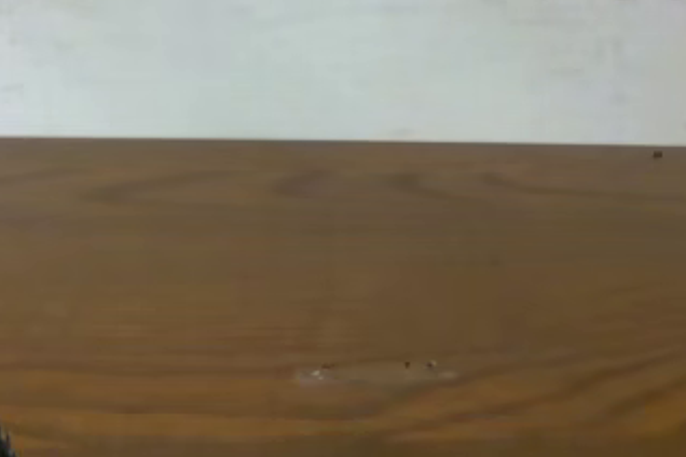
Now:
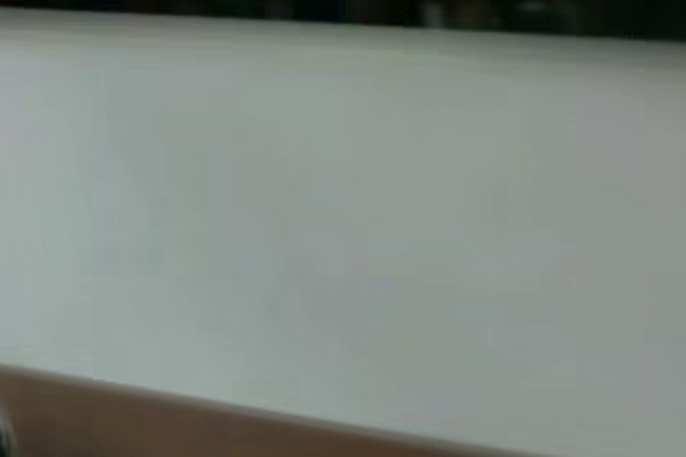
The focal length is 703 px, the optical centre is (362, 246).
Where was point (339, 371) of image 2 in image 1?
[85, 65]
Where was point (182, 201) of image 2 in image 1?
out of view
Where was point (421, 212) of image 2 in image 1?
out of view
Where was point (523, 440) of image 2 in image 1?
[306, 120]
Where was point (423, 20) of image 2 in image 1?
out of view
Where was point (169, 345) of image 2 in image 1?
out of view
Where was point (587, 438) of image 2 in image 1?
[373, 107]
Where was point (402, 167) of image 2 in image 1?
out of view
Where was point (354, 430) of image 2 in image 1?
[117, 137]
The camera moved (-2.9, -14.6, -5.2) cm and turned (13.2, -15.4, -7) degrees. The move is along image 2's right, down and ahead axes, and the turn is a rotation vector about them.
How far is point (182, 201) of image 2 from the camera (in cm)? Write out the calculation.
Match in image 1: out of view, so can't triangulate
Estimated depth: about 65.0 cm
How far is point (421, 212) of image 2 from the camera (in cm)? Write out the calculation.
Match in image 1: out of view, so can't triangulate
Estimated depth: about 60.4 cm
